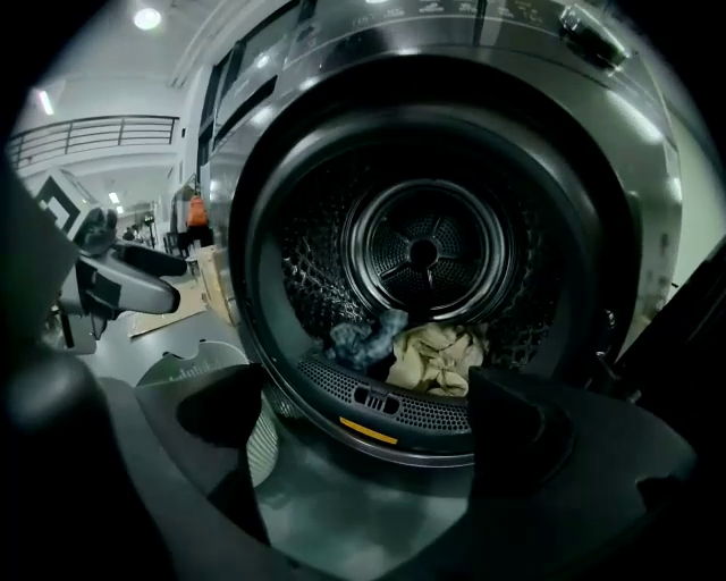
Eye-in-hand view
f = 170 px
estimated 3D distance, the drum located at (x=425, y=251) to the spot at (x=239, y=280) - 542 millimeters.
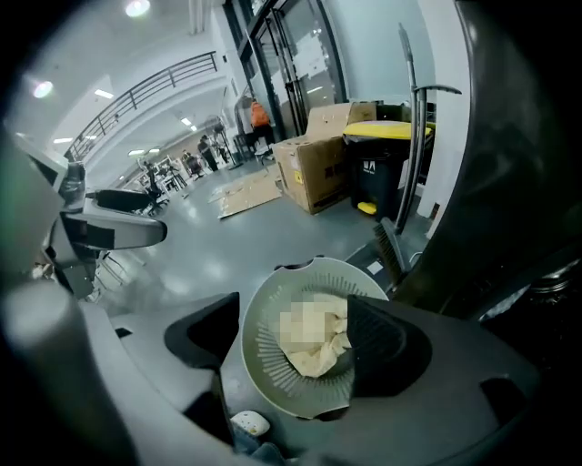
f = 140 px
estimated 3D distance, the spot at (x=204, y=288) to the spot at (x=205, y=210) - 1216 millimeters.
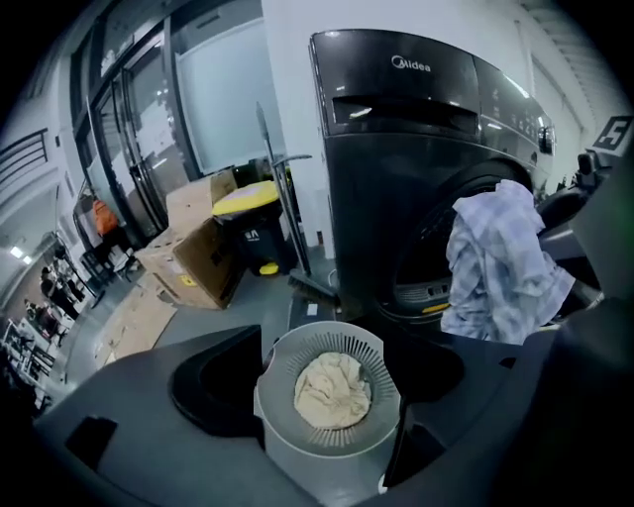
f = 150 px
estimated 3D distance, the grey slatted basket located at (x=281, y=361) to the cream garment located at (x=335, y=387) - 194 millimeters.
